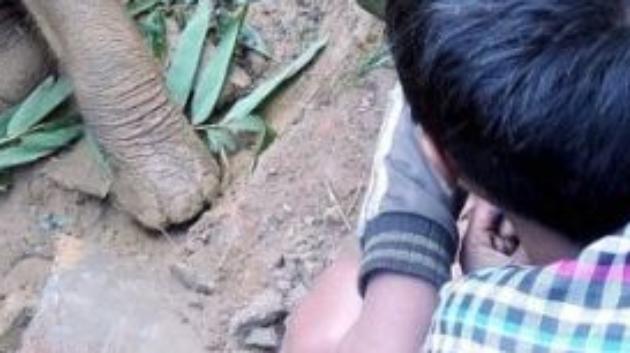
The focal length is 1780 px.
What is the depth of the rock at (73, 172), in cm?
468.8
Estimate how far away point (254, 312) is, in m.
3.76
